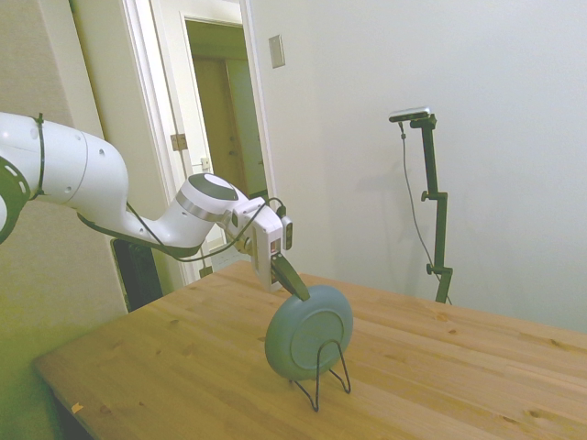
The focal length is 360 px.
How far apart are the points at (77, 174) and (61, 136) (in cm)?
5.2
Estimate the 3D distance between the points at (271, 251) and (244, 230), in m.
0.067
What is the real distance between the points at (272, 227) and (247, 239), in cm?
9.9
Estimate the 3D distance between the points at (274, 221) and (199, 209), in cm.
15.5
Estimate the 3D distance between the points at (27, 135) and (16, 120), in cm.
2.3
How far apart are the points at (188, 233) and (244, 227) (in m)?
0.112
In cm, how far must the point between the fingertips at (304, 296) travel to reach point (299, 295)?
1.4
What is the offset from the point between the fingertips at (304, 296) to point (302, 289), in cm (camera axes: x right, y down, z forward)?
-0.5, -1.3, 0.0
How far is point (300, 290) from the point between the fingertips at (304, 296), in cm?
1.5
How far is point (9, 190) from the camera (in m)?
0.382
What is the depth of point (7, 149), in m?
0.418
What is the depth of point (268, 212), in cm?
65.2
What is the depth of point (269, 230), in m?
0.628
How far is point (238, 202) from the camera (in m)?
0.744
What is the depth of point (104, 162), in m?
0.504
